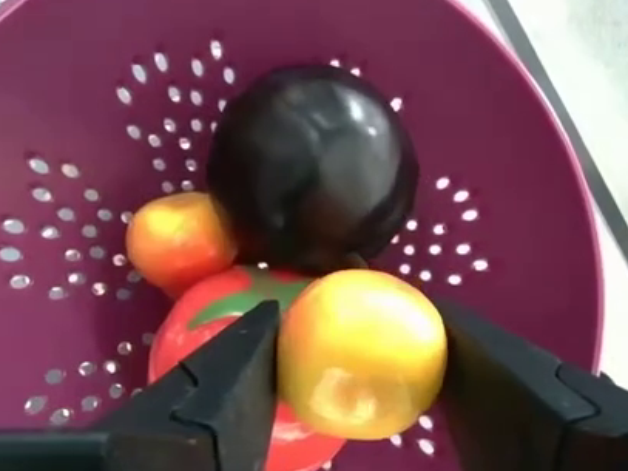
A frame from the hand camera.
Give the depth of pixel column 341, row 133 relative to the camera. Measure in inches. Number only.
4.4
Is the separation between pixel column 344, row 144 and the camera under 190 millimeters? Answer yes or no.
Yes
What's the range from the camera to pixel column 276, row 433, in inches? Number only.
4.4
